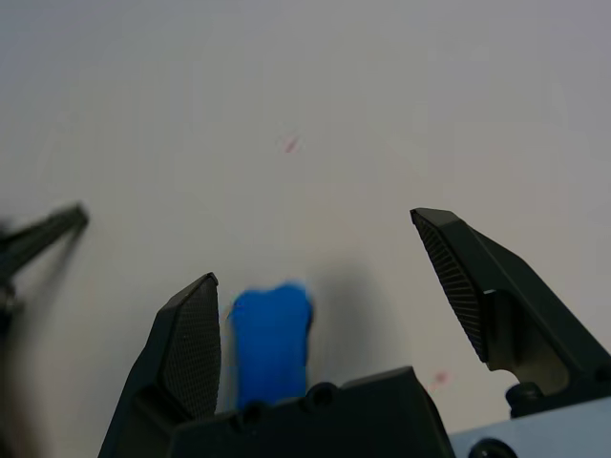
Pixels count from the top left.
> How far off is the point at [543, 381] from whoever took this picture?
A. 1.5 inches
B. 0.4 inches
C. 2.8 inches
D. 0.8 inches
C
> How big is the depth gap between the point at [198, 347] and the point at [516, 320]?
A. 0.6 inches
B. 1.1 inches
B
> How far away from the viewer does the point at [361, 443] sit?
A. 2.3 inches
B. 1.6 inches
A
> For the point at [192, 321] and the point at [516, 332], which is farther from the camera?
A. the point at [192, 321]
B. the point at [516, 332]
A
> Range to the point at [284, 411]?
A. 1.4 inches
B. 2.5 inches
B
